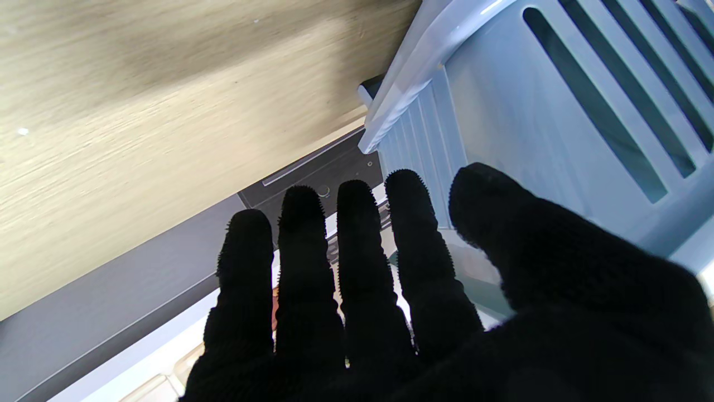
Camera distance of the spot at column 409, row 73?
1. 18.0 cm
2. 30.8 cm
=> 1
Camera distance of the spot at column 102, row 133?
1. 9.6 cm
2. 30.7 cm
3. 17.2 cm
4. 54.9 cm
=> 3
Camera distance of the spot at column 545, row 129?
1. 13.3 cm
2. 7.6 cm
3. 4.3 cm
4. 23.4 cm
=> 1
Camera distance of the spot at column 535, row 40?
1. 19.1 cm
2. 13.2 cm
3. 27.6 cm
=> 2
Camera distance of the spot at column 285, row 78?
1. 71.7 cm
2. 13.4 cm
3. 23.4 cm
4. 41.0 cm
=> 3
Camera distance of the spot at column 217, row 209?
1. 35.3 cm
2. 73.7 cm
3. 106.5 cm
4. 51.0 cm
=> 4
